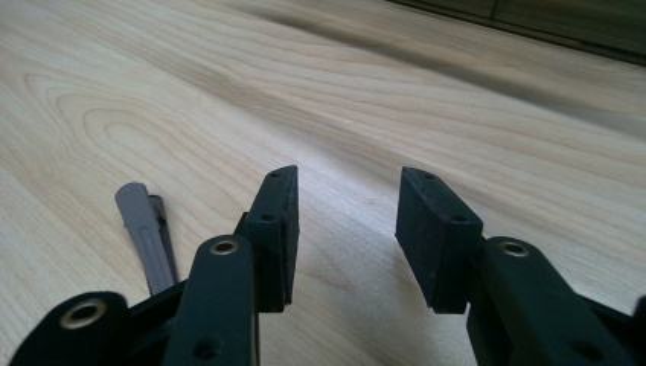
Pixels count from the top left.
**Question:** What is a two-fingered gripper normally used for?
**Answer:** It is used to grasp and hold objects.

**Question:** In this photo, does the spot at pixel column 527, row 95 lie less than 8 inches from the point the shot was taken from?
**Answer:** Yep.

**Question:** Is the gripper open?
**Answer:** Yes, it is open.

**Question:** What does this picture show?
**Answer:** A black two-fingered gripper is open above a light wood-grain surface, with a grey clip lying to the left.

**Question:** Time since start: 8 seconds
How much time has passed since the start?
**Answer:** 8 seconds

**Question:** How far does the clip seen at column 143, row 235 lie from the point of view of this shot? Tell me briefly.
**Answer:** 5 inches.

